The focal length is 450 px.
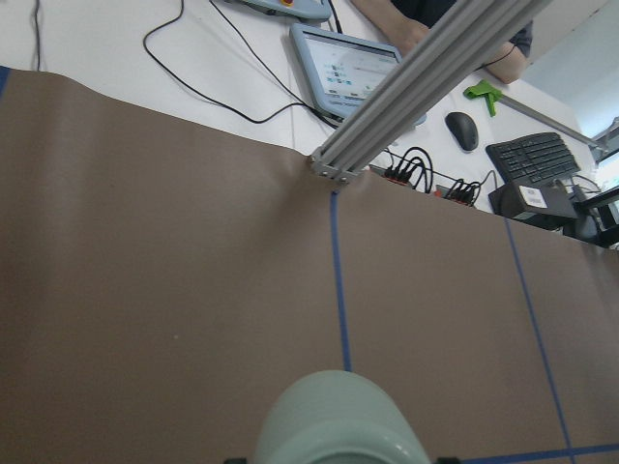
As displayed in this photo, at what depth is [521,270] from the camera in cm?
79.6

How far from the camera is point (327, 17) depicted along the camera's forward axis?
979 mm

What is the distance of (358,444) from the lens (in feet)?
0.444

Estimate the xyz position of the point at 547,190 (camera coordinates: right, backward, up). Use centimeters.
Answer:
(57.0, -107.3, 10.3)

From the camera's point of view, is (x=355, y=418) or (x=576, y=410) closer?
(x=355, y=418)

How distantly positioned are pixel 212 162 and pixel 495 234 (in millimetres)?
524

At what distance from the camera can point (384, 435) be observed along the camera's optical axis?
0.139 m

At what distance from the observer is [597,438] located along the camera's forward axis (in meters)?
0.705

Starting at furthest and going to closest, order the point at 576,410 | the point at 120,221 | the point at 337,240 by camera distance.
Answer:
the point at 576,410 > the point at 337,240 > the point at 120,221

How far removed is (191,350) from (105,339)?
77mm

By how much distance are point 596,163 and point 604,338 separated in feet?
3.290

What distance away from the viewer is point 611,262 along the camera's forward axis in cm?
100.1

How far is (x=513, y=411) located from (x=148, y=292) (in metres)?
0.520

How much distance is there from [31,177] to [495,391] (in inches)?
24.65

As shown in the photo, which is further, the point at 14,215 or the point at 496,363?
the point at 496,363

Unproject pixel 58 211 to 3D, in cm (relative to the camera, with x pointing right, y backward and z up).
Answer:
(-23.8, -42.5, 2.2)

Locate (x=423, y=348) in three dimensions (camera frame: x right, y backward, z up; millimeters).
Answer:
(149, -591, -151)

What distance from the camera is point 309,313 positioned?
52.2cm

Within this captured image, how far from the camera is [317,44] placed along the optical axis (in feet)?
2.968

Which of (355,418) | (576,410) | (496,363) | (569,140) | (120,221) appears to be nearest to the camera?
(355,418)

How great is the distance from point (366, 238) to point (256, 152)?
0.190 m

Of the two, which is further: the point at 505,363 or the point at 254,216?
the point at 505,363

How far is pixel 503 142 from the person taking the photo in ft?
3.877
